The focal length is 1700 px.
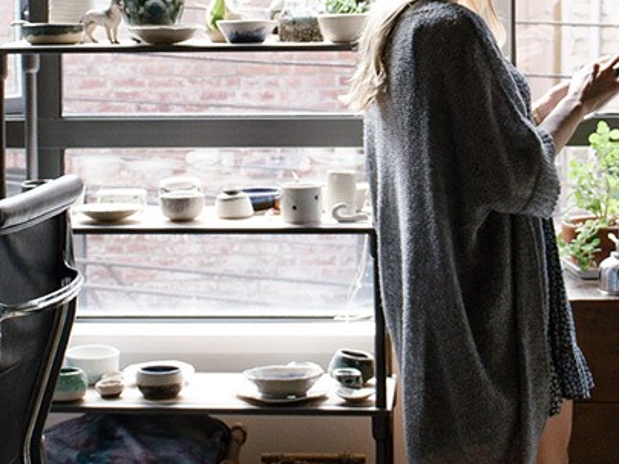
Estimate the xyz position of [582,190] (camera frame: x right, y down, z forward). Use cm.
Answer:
(56, -9, 358)

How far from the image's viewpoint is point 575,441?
340 cm

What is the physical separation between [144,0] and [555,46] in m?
1.01

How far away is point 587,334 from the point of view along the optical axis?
3.38 metres

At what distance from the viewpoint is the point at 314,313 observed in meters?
4.01

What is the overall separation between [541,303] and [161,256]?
1.18 meters

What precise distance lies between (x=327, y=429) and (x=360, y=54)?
1057 millimetres

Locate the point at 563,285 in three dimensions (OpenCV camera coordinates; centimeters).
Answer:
(46, 10, 317)

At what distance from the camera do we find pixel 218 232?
341 centimetres

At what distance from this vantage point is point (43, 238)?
2580 mm

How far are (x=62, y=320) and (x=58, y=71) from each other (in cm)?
136

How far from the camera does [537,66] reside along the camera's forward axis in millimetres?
3864

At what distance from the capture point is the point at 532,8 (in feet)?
12.7

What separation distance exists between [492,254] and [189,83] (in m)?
1.12

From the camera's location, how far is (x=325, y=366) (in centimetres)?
386

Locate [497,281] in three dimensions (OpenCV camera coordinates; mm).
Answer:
(330, 86, 3059)

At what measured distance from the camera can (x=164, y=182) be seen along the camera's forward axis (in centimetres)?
361

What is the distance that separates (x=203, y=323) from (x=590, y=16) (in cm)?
113
